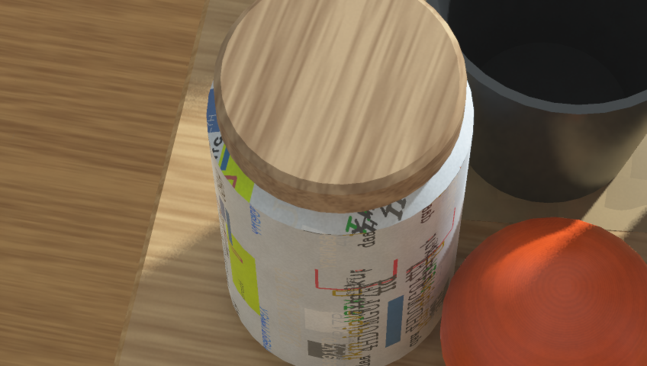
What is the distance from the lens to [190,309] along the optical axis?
0.62m

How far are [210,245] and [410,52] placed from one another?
0.14 metres

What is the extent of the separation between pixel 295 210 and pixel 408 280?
0.184ft

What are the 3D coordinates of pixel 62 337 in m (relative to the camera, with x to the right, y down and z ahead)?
(-0.199, 0.118, 1.501)

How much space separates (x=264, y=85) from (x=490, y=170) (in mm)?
138

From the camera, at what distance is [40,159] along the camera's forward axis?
156.8 centimetres

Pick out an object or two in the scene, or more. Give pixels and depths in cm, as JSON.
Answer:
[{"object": "jar", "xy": [339, 174], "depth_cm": 49.2}]

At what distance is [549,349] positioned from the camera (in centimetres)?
54.4

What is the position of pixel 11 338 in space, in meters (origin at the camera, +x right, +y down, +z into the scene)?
(-0.239, 0.119, 1.502)

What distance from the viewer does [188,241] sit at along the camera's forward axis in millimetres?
627

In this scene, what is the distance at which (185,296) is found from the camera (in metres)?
0.62

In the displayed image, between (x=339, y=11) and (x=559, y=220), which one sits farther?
(x=559, y=220)

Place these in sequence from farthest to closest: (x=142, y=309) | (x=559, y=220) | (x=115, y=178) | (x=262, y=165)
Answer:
(x=115, y=178)
(x=142, y=309)
(x=559, y=220)
(x=262, y=165)

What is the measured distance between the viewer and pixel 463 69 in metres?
0.51

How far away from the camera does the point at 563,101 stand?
0.64m

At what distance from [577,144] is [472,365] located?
0.240ft

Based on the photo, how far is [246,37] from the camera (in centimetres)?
50.9

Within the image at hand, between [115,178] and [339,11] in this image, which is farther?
[115,178]
